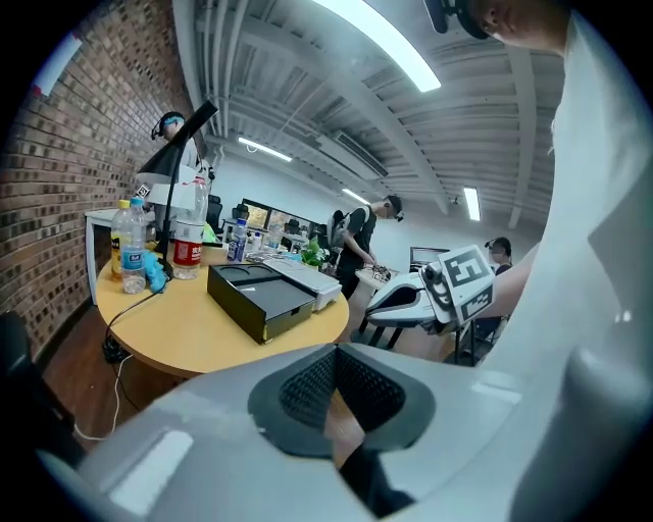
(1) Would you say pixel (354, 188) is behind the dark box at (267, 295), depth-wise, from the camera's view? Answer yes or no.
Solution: Yes.
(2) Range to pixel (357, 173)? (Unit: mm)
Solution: Depth: 3069 millimeters.
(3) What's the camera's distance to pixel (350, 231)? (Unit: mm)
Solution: 1525 millimeters, roughly.
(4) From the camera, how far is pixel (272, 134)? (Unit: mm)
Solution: Somewhere near 2670 millimeters.
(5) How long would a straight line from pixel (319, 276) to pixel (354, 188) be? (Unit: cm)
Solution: ~459.3 centimeters
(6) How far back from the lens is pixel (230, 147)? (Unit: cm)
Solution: I'd estimate 265.6 centimeters.
